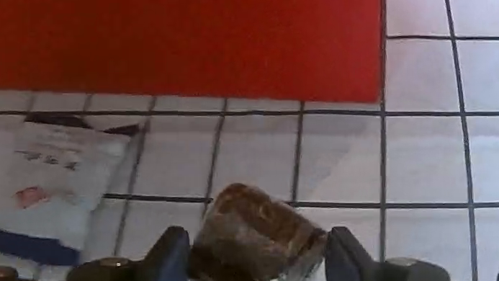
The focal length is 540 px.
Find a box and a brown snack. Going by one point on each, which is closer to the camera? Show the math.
Box: at (180, 7), depth: about 20.6 cm
Brown snack: at (255, 251), depth: about 13.4 cm
Depths: 13.4 < 20.6
Closer: brown snack
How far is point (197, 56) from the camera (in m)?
0.236
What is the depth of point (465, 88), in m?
0.249
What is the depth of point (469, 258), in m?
0.202
